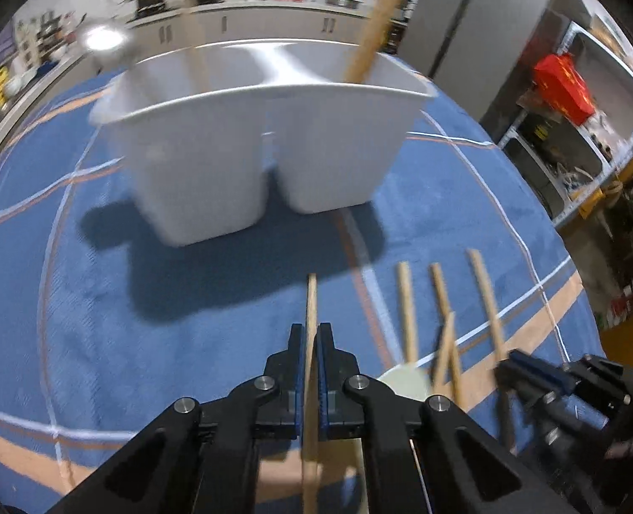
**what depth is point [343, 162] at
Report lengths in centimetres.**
13.0 cm

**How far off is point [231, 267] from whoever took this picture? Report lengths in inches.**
5.5 in

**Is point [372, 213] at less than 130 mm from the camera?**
no

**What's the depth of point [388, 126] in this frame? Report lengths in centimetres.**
11.2 cm

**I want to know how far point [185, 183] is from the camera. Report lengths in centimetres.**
9.8 cm

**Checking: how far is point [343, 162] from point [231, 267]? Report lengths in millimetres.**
84 mm

